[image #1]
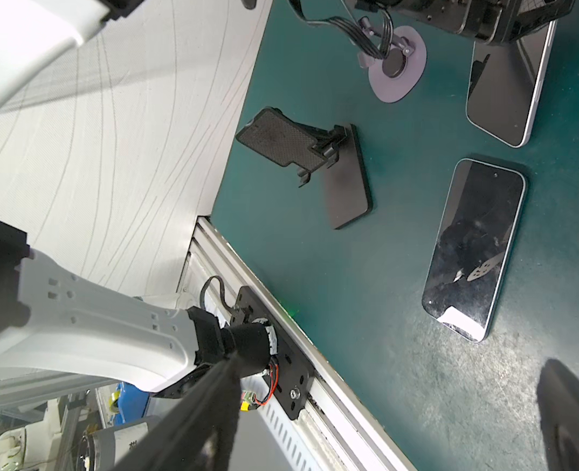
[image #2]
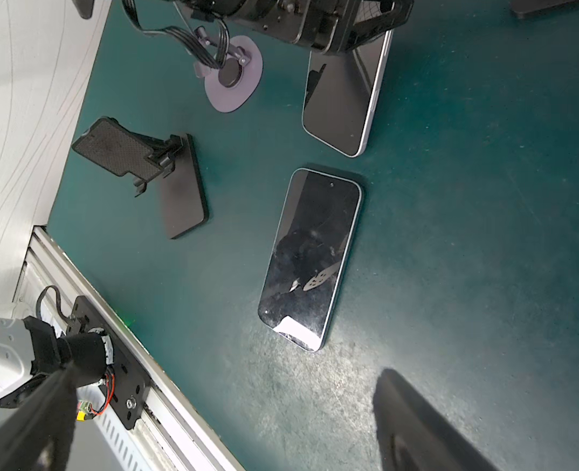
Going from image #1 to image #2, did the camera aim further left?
No
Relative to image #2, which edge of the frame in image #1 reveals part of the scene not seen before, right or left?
Left
